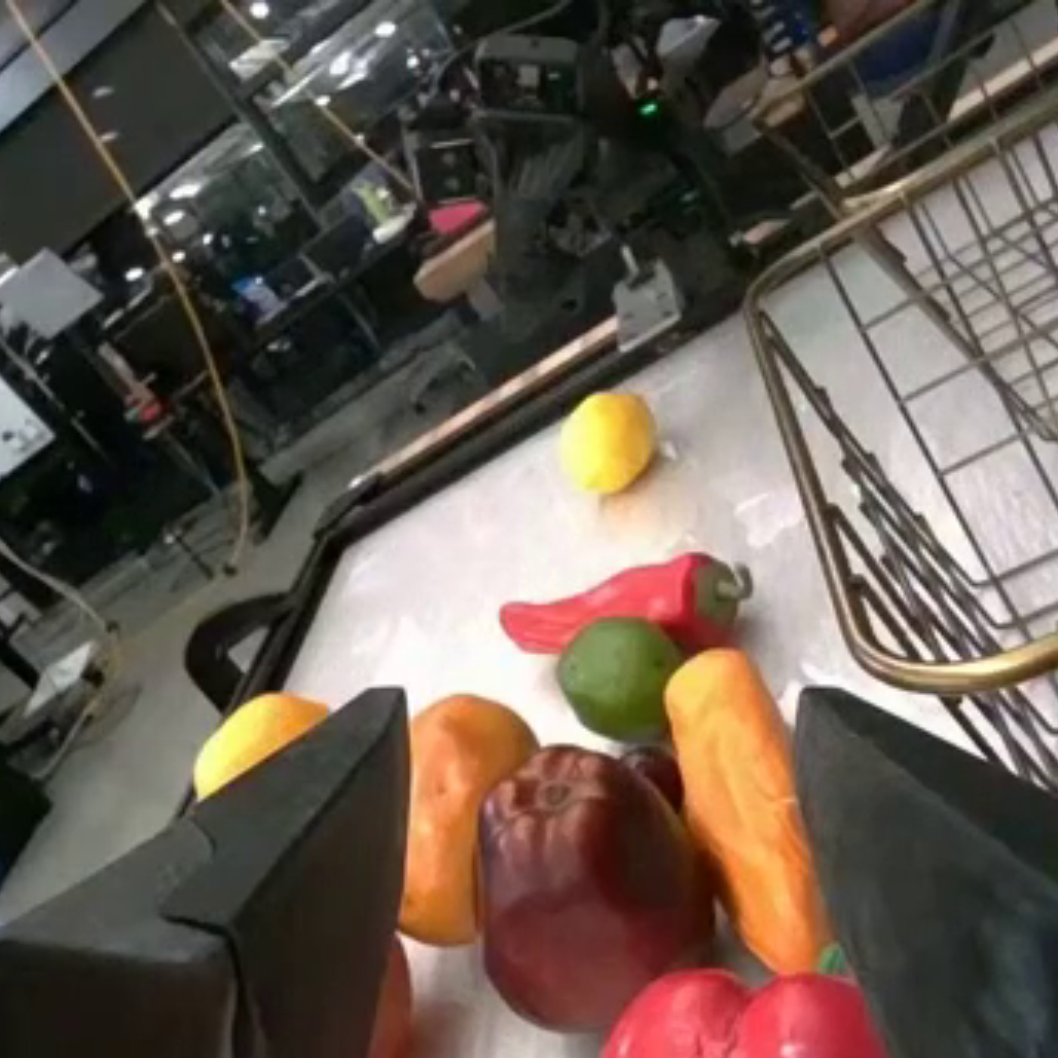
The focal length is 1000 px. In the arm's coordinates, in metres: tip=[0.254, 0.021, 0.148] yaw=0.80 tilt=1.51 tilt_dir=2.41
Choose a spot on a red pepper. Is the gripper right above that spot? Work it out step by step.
Red pepper: at (689, 590)
Going straight down, the gripper lands: below the image
Offset right in the image ≈ -0.008 m
Offset up in the image ≈ 0.254 m
Image right, in the arm's axes = (cos(yaw), sin(yaw)) = (cos(0.80), sin(0.80)) = (0.697, 0.717)
Image up, in the arm's axes = (-sin(yaw), cos(yaw)) = (-0.717, 0.697)
Move = offset right × image right + offset up × image up = -0.008 × (0.697, 0.717) + 0.254 × (-0.717, 0.697) = (-0.188, 0.171) m
New position = tip + move = (0.254, 0.021) + (-0.188, 0.171) = (0.066, 0.192) m
Distance to move = √((-0.188)² + 0.171²) = 0.254 m
Lined up (within 0.02 m)? 0.254 ≥ 0.02, so no
